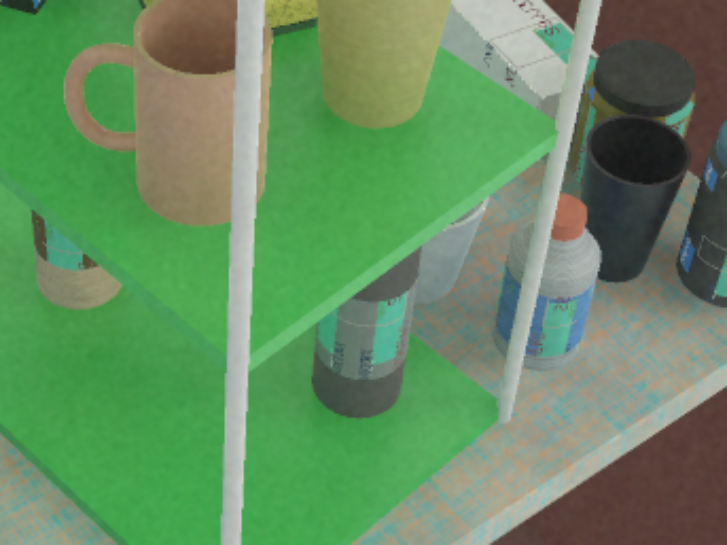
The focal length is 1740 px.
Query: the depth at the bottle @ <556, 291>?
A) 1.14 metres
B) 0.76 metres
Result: A
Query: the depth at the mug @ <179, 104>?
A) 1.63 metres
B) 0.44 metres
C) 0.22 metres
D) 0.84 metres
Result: D
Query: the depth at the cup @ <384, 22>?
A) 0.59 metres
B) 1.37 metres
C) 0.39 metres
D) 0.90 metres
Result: D
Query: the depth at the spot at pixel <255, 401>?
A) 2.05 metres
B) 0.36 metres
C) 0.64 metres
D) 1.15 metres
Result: D
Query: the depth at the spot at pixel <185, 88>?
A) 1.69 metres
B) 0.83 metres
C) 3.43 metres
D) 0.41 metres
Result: B
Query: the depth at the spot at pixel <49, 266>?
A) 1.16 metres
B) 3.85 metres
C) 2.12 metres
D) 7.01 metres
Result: A
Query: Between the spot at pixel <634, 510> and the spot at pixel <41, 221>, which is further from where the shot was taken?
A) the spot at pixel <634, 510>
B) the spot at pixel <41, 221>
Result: A
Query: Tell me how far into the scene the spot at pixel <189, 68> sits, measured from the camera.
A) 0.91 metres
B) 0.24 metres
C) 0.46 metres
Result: A
